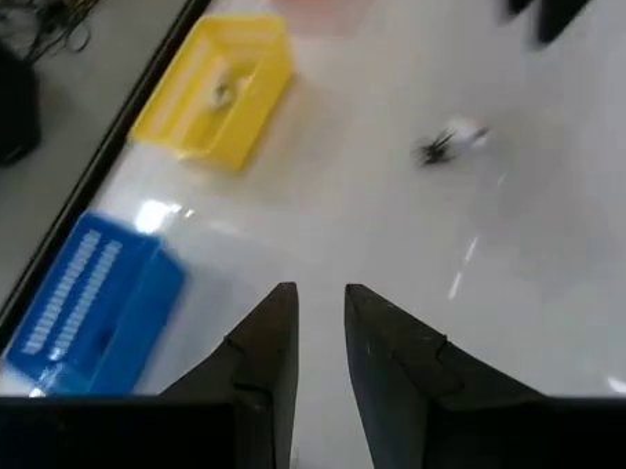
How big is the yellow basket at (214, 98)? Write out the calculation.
Actual span ~ 15.8 cm
Edge pixels: (182, 157), (259, 15)
Span in pixels = sqrt((259 - 182)**2 + (157 - 15)**2) = 162 px
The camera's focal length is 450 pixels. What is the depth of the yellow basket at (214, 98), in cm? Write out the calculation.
Distance from the camera = focal length * actual span / span in pixels = 450 * 15.8 / 162 = 43.9 cm
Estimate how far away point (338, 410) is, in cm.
30.5
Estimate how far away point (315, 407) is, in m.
0.31
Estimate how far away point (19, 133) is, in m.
2.21
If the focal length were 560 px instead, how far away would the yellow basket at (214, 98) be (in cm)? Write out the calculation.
Distance from the camera = focal length * actual span / span in pixels = 560 * 15.8 / 162 = 54.6 cm
